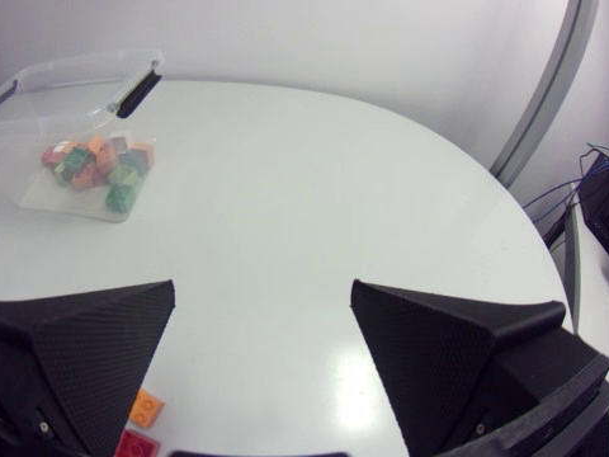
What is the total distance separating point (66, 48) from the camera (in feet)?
1.49

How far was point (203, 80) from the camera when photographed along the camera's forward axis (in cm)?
61.8

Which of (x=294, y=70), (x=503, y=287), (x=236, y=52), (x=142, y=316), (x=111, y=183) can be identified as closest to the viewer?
(x=142, y=316)

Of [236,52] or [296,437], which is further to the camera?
[236,52]

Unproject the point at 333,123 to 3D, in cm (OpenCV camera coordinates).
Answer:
(6.2, -21.2, 56.0)

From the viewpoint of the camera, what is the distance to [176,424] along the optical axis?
0.670ft

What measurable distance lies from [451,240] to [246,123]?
0.41 m

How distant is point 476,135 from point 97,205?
3.209 ft

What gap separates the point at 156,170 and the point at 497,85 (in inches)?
35.10

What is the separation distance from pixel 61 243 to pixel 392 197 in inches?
19.57

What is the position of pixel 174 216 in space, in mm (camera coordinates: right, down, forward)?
(-168, -15, 348)

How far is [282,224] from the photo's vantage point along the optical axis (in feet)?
1.23

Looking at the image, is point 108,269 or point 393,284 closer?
point 108,269

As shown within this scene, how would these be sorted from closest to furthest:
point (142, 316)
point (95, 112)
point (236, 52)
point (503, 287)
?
1. point (142, 316)
2. point (95, 112)
3. point (503, 287)
4. point (236, 52)

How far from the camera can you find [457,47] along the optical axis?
55.3 centimetres

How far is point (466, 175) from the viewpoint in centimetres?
54.9

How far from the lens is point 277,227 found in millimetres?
370

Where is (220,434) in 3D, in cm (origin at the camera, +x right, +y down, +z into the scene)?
(-7.0, 19.3, 20.9)

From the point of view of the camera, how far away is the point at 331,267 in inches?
13.76

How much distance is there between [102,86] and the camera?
1.002ft

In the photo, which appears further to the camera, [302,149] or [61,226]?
[302,149]

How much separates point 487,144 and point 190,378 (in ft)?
3.30

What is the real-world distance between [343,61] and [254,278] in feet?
1.83
